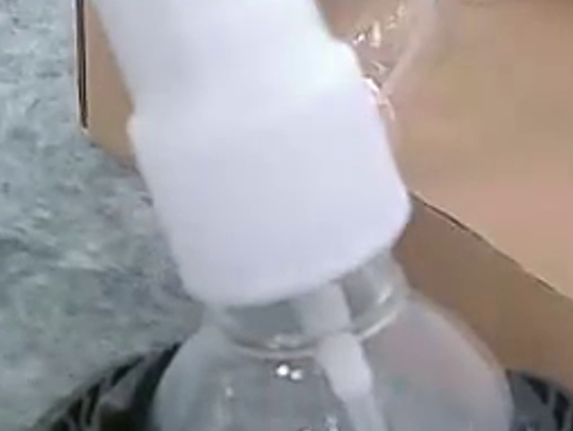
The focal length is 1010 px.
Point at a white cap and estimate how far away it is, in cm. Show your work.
Position in the image: (258, 136)
Edges: (129, 85), (320, 15)
Size in pixels = sqrt((320 - 129)^2 + (85 - 15)^2) = 203 px
Physical size ≈ 1.8 cm
Depth = focal length * physical size / size in pixels = 1010 * 1.8 / 203 = 9.0 cm
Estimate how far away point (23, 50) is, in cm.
26.1
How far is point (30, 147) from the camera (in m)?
0.243
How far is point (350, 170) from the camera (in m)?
0.097
